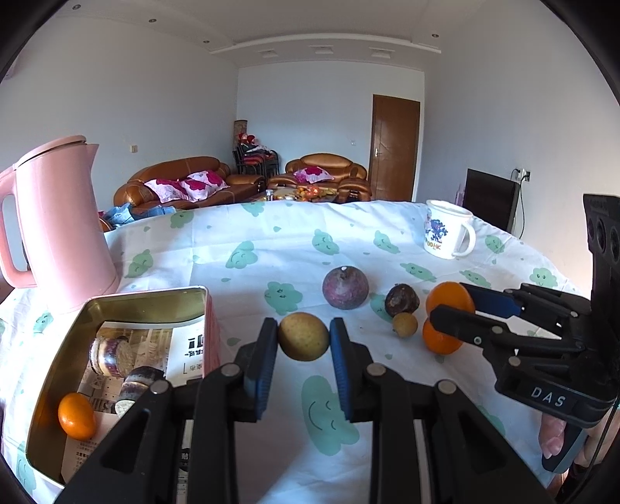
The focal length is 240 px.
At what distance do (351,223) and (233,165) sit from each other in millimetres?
4225

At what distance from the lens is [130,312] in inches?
7.93

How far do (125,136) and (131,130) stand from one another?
0.377ft

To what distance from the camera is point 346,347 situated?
3.69 inches

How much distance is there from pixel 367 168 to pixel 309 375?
14.318ft

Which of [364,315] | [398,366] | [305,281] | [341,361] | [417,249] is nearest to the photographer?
[341,361]

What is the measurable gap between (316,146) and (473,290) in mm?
4382

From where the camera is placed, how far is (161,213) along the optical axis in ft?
4.353

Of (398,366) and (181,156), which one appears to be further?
(181,156)

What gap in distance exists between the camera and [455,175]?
240.8cm

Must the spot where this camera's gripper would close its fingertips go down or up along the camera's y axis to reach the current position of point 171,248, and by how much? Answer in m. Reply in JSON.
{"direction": "up", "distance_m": 0.063}

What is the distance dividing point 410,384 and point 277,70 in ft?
16.484

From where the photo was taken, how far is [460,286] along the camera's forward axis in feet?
0.466

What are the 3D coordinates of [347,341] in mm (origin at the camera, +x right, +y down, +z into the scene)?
(19, 33, 97)

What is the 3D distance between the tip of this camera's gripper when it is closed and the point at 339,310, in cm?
14.0

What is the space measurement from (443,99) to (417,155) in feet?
4.360

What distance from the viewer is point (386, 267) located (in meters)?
0.357

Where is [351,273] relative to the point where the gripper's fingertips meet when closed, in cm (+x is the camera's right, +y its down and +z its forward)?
(5.2, -2.6, 12.1)

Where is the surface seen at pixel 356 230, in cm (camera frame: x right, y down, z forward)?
(10.2, -6.7, 44.5)

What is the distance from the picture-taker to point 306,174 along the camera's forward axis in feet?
11.060

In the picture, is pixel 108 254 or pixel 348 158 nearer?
pixel 108 254

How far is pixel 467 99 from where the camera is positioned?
1.747 m

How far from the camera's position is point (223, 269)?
336 mm

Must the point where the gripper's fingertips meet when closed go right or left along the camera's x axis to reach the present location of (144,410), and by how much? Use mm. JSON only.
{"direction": "left", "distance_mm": 50}

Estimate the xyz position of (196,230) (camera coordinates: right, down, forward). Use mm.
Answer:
(-182, -60, 374)

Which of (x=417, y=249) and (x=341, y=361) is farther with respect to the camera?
(x=417, y=249)

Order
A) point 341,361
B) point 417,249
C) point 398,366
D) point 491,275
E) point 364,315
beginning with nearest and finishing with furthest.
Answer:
point 341,361, point 398,366, point 364,315, point 491,275, point 417,249
